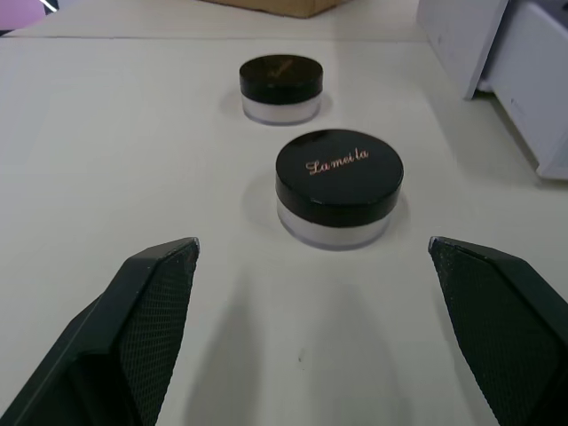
* **estimated depth of the surface at (554, 131):** 16.2 cm
* **depth of the surface at (137, 401):** 6.3 cm
* **the surface at (204, 346) range from camera:** 11.5 cm
